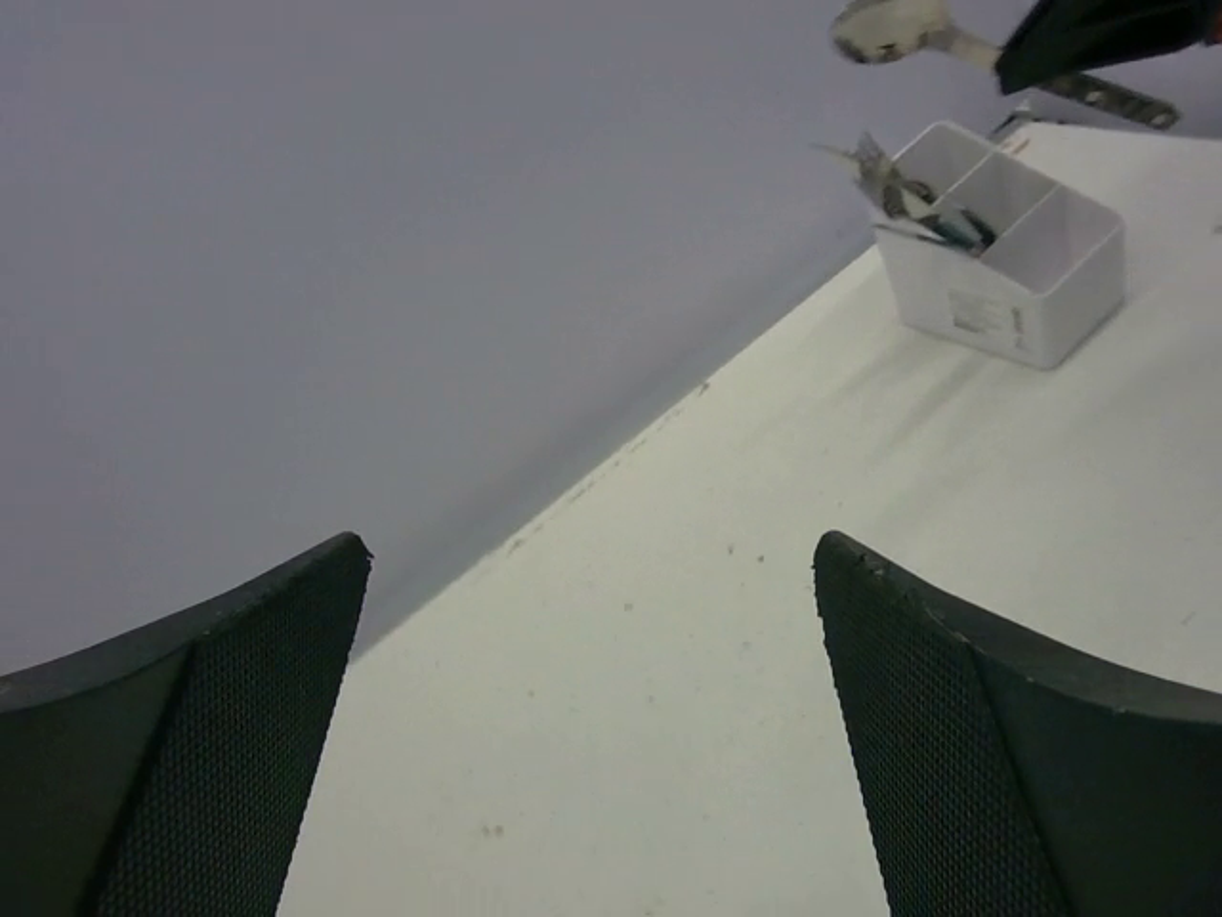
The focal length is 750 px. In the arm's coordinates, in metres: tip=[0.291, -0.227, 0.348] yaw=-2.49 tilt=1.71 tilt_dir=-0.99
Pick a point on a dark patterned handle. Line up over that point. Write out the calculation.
Dark patterned handle: at (1104, 96)
Where the gripper would land: below the image
Gap right in the image ~ 0.243 m
Gap up in the image ~ 0.315 m
Image right, in the arm's axes = (cos(yaw), sin(yaw)) = (cos(-2.49), sin(-2.49)) = (-0.795, -0.606)
Image up, in the arm's axes = (-sin(yaw), cos(yaw)) = (0.606, -0.795)
Move = gap right * image right + gap up * image up = 0.243 * (-0.795, -0.606) + 0.315 * (0.606, -0.795) = (-0.002, -0.398) m
Target = tip + move = (0.291, -0.227) + (-0.002, -0.398) = (0.289, -0.625) m
Distance to move = sqrt((-0.002)**2 + (-0.398)**2) = 0.398 m
Lined up before the move (within 0.02 m)? 0.398 >= 0.02, so no
